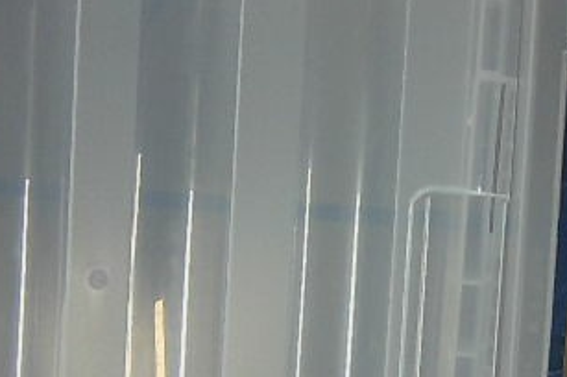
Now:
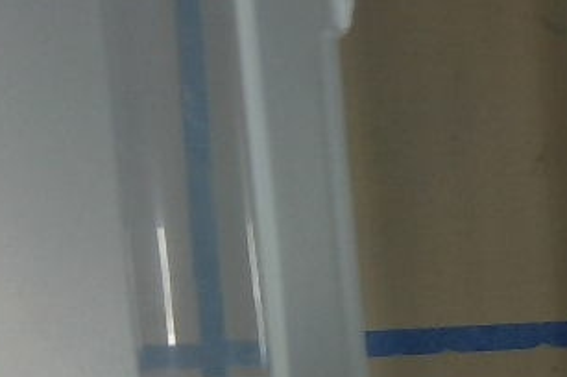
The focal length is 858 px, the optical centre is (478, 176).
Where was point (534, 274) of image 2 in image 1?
out of view
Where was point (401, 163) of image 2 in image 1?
out of view
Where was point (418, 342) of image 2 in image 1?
out of view
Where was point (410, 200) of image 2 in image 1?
out of view
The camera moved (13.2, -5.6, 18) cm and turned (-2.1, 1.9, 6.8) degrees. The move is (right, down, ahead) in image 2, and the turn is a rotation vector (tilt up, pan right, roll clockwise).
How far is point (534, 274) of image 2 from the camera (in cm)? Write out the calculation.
Same point in image 1: out of view, so can't triangulate
Depth ≈ 31.1 cm
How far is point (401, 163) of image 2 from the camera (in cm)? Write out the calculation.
Same point in image 1: out of view, so can't triangulate
Depth ≈ 30.6 cm
